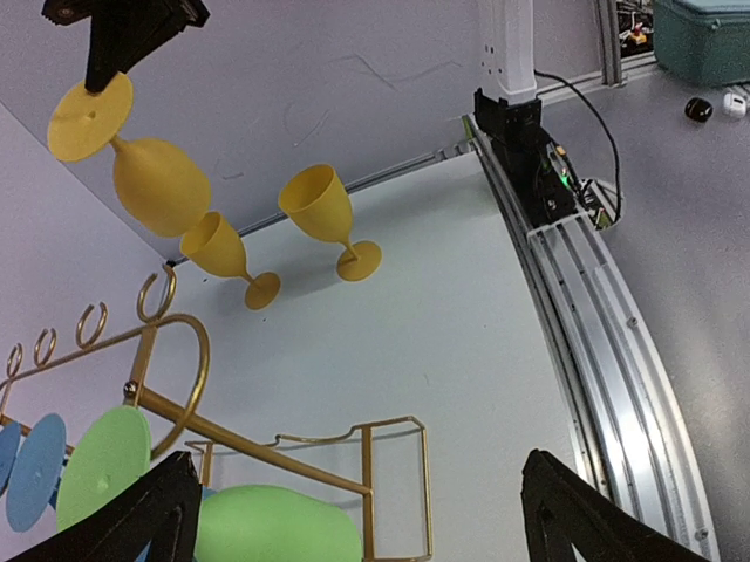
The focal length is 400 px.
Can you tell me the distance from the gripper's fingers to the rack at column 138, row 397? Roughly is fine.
The distance separating the rack at column 138, row 397 from the fingertips is 5 in.
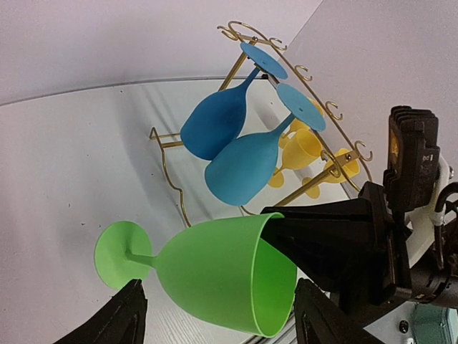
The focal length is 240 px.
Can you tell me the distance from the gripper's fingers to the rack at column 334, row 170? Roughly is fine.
The distance separating the rack at column 334, row 170 from the fingertips is 10 in.
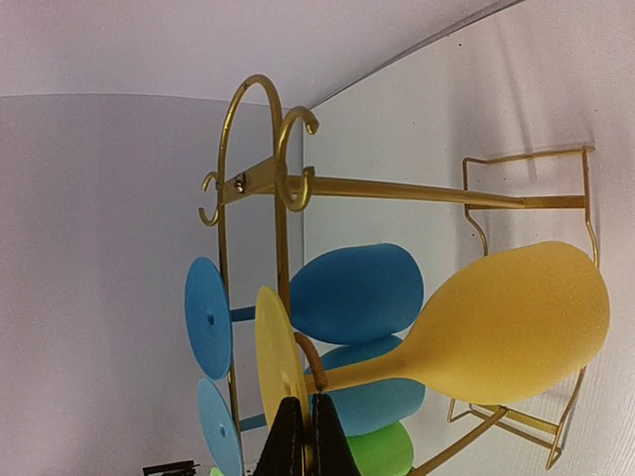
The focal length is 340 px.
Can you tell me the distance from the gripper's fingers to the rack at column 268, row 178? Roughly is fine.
The distance separating the rack at column 268, row 178 from the fingertips is 3 in.
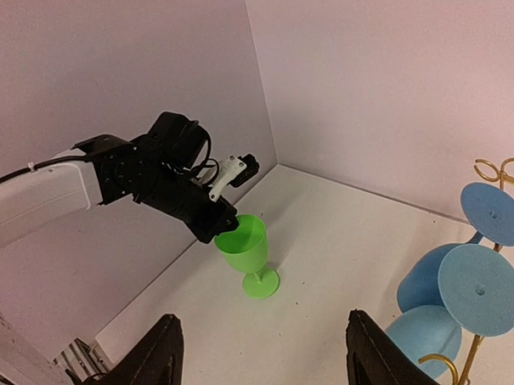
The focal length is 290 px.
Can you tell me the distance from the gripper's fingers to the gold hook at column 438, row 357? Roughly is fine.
The distance separating the gold hook at column 438, row 357 from the fingertips is 5 in.
